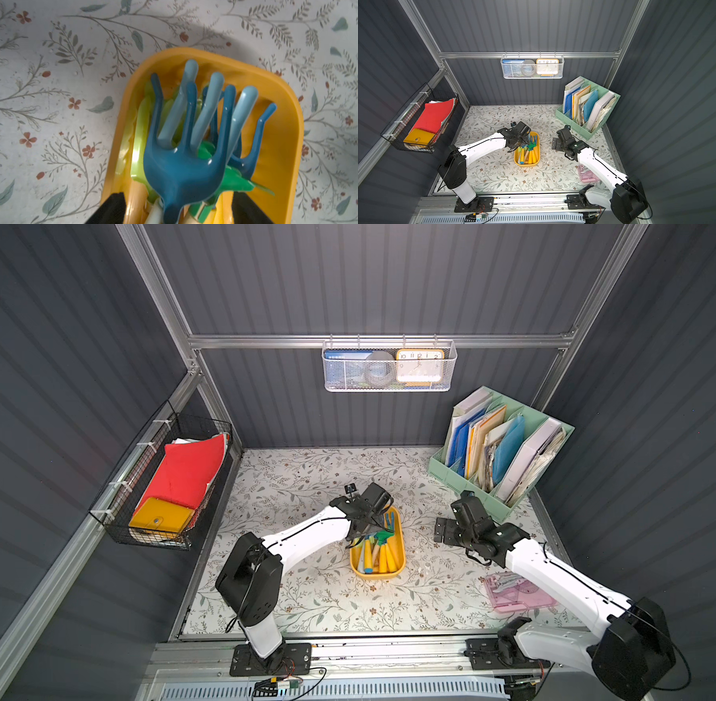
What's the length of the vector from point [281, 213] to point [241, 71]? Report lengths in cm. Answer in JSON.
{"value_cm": 12.7}
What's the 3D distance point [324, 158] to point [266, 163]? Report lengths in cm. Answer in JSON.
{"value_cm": 13.2}
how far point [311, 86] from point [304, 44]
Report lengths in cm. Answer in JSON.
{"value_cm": 5.6}
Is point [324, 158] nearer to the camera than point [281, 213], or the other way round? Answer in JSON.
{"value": "point [281, 213]"}
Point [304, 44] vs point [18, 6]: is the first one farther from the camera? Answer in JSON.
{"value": true}
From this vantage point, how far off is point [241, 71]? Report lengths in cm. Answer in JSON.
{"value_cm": 14.7}
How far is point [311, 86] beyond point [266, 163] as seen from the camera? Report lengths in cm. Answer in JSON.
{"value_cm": 5.5}
